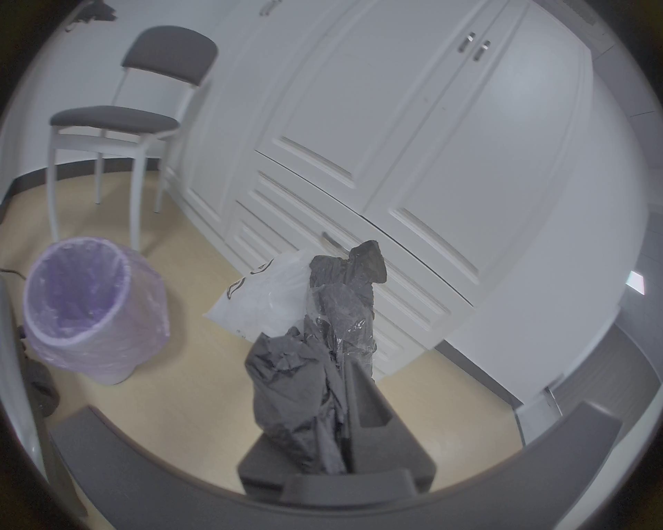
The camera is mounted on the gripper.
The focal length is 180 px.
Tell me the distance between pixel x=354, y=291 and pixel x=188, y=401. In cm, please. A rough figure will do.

47 centimeters

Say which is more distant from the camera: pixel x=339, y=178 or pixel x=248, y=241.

pixel x=248, y=241

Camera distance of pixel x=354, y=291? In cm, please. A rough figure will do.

10 centimeters

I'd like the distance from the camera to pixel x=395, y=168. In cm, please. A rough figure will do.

38 centimeters

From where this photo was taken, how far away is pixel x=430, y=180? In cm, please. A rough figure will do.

36 centimeters

